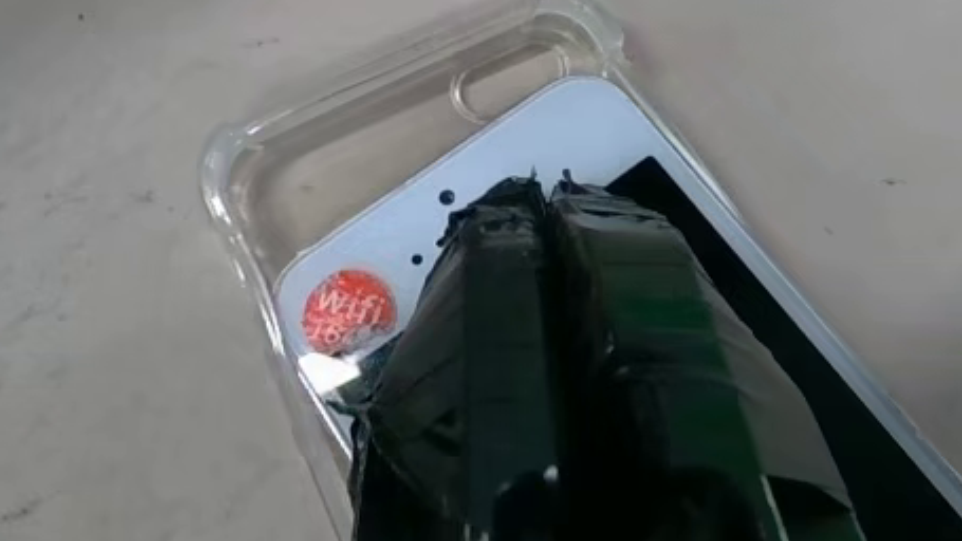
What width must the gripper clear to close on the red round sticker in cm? approx. 1.1 centimeters
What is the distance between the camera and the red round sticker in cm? approx. 10.4 centimeters
